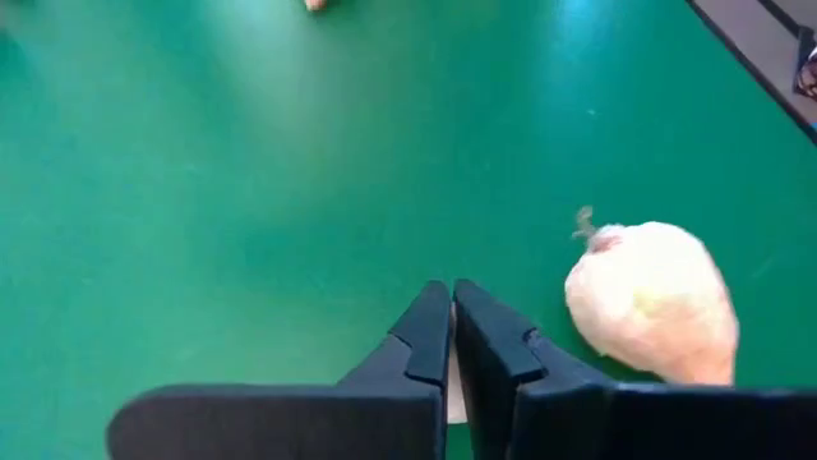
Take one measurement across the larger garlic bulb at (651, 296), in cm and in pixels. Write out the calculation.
True span ≈ 4.5 cm
Opposite edges: (648, 371), (655, 223)
Apparent span = √((655 - 648)² + (371 - 223)²) = 148 px
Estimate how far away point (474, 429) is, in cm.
8.4
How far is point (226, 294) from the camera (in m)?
0.149
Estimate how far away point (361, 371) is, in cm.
6.2
